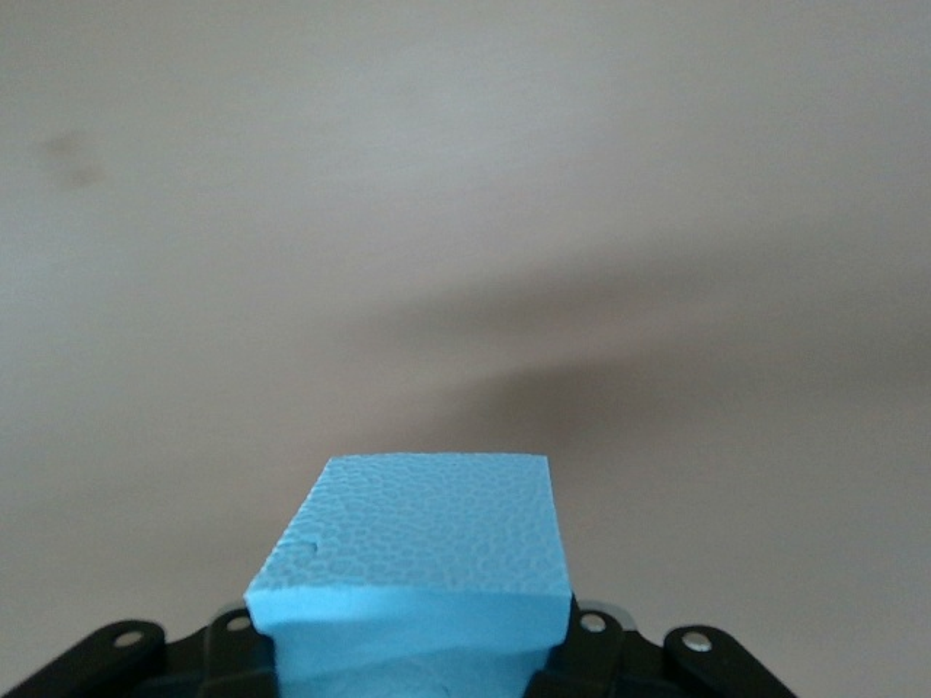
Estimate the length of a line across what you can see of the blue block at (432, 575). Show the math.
Actual size ≈ 6.0 cm
Edge pixels: (256, 575), (568, 575)
Size in the image = 568 - 256 = 312 px
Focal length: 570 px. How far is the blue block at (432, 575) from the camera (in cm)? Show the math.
Distance from the camera = focal length × actual size / size in the image = 570 × 6.0 / 312 = 11.0 cm
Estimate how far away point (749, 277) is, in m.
0.310
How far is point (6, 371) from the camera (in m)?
0.347
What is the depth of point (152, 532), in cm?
37.6
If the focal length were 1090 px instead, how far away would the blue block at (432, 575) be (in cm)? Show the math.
Distance from the camera = focal length × actual size / size in the image = 1090 × 6.0 / 312 = 21.0 cm
